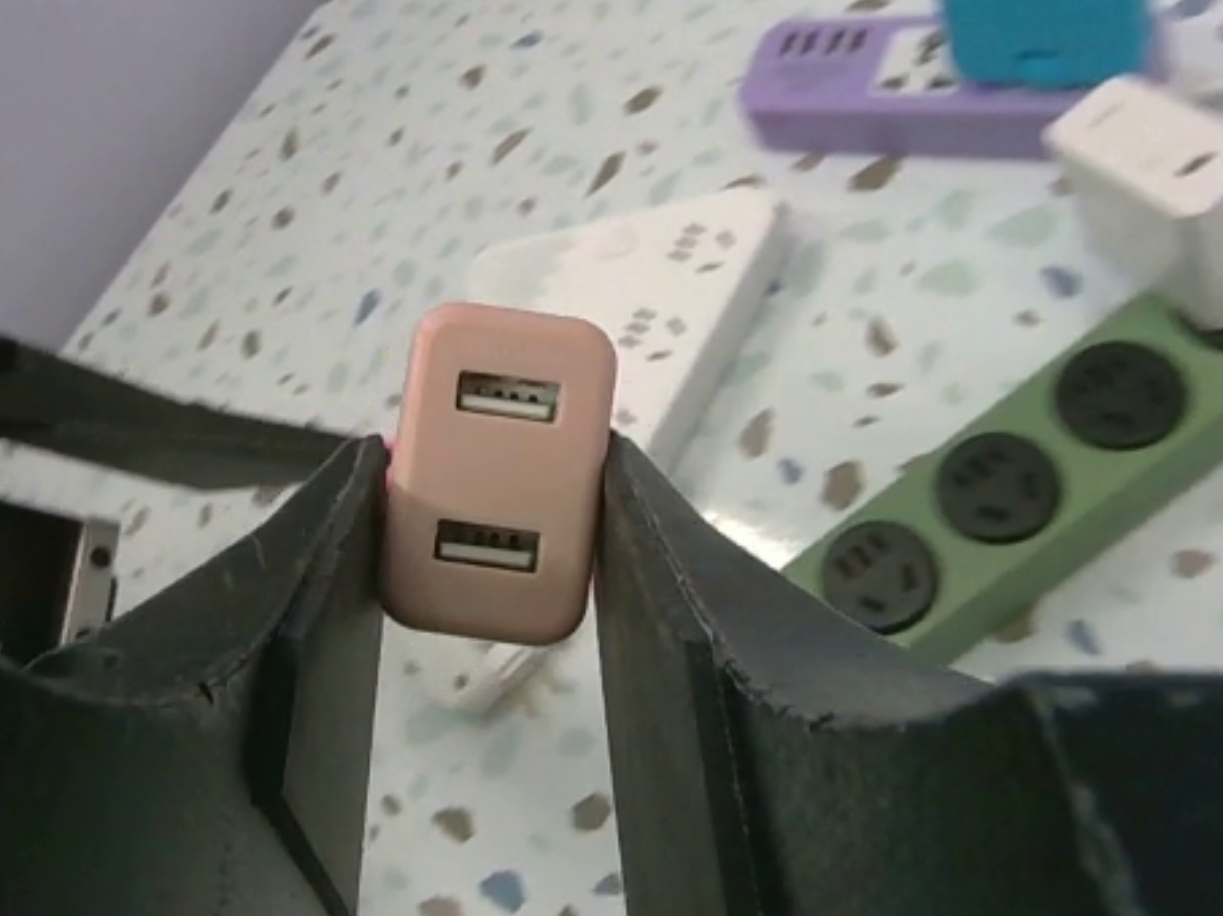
> Do you know how wide the pink USB charger plug is?
approx. 25mm
> How much length does the pink USB charger plug have?
approx. 39mm
> Estimate the distance from the camera to the pink USB charger plug.
approx. 124mm
